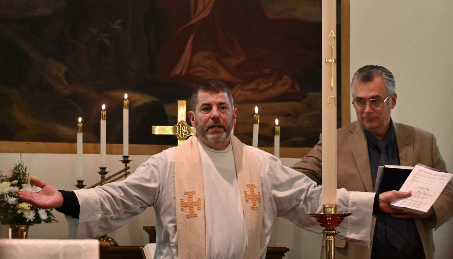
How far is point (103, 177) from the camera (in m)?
4.62
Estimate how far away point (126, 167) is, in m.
4.73
